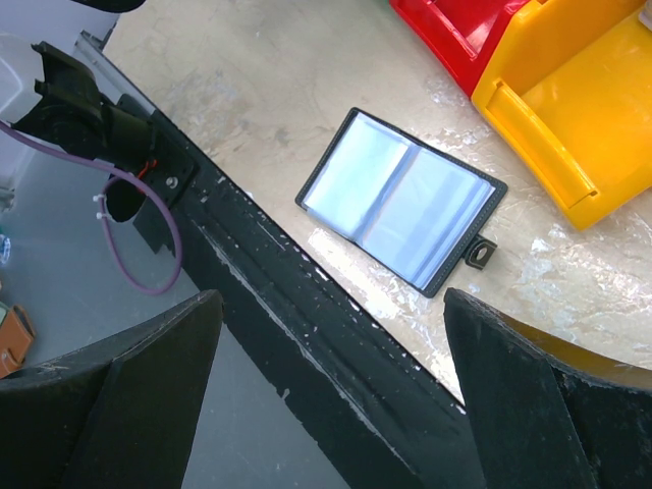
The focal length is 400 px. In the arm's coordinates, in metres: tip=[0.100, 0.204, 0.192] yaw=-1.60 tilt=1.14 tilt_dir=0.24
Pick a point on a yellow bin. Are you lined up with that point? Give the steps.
Yellow bin: at (564, 87)
Where the gripper would land if lowered vertically: (451, 313)
Error right in the picture ≈ 0.091 m
Error up in the picture ≈ 0.155 m
Picture right, in the arm's axes = (cos(yaw), sin(yaw)) = (cos(-1.60), sin(-1.60)) = (-0.029, -1.000)
Picture up, in the arm's axes = (-sin(yaw), cos(yaw)) = (1.000, -0.029)
Move = error right × picture right + error up × picture up = 0.091 × (-0.029, -1.000) + 0.155 × (1.000, -0.029) = (0.152, -0.095) m
New position = tip + move = (0.100, 0.204) + (0.152, -0.095) = (0.252, 0.109) m
Distance to move = √(0.152² + (-0.095)²) = 0.179 m
Lined up (within 0.02 m)? 0.179 ≥ 0.02, so no
